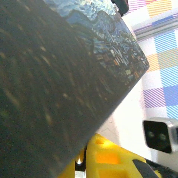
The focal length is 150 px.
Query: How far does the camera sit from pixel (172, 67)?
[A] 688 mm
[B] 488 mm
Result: [A]
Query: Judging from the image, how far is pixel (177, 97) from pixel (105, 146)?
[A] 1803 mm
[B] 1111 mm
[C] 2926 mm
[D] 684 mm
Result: [D]
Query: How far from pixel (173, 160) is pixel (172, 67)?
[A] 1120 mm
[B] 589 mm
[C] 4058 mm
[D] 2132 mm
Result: [B]
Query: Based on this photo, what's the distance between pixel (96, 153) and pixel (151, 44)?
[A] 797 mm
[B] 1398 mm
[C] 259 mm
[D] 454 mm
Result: [A]
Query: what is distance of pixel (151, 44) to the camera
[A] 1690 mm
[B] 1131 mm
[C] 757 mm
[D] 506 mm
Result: [C]
